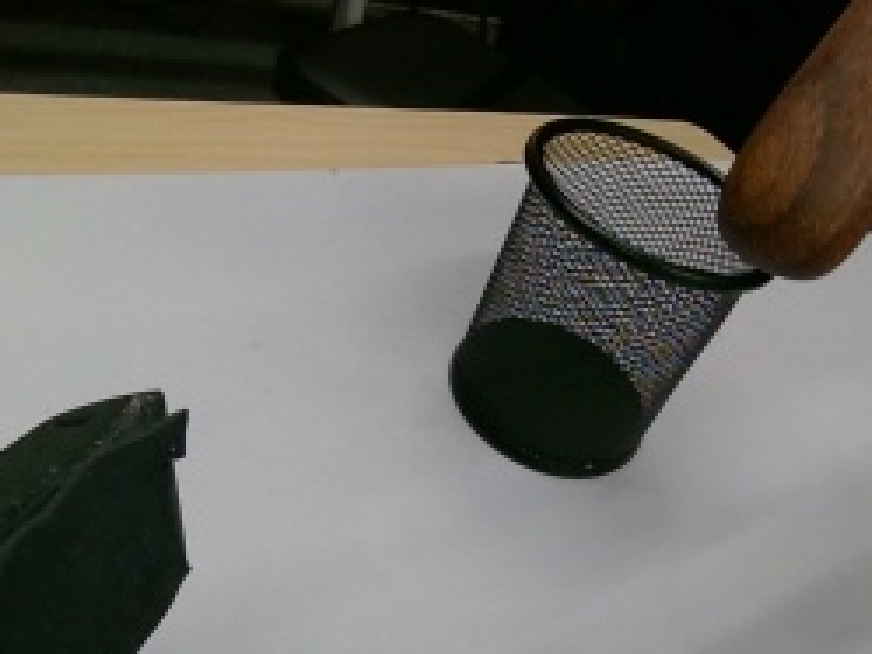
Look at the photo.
- Let me know the length of the cup. Answer in inches.
= 5.0
- Find the distance between the handle and the camera. Answer in inches.
= 5.7
- Looking at the cup, how wide is it? Answer in inches.
= 2.9
